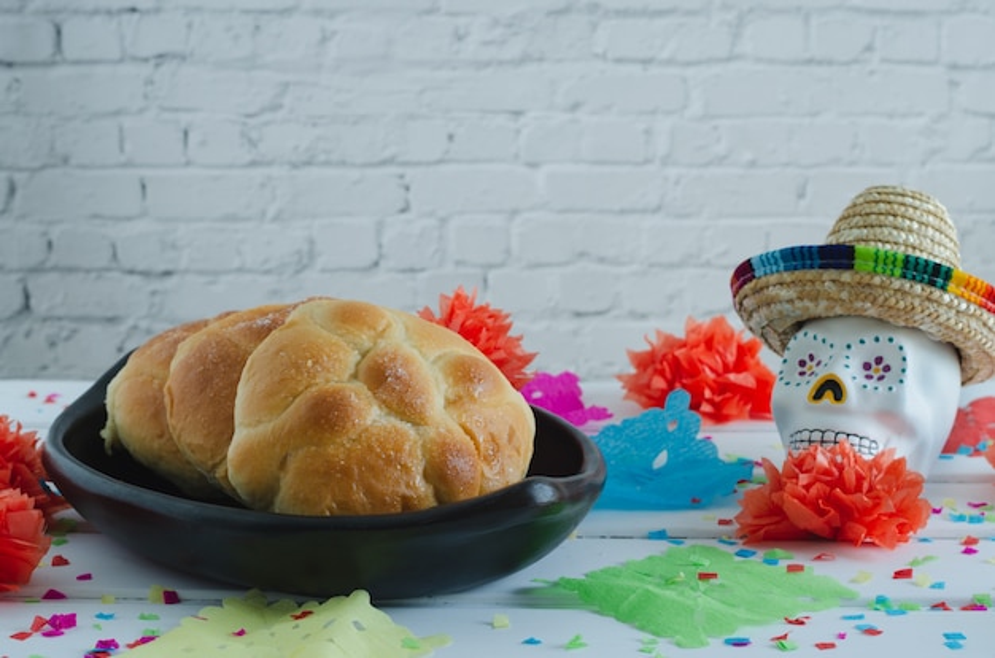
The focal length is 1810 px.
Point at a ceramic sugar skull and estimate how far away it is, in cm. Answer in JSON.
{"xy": [867, 390], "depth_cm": 97.1}
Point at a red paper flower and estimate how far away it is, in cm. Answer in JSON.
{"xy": [836, 499], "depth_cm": 89.2}
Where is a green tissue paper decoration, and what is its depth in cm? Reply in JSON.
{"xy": [703, 593], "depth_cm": 81.0}
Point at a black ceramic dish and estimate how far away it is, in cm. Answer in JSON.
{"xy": [326, 541], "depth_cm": 75.4}
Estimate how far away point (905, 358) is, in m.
0.973
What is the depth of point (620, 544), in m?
0.889
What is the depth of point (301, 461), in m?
0.786
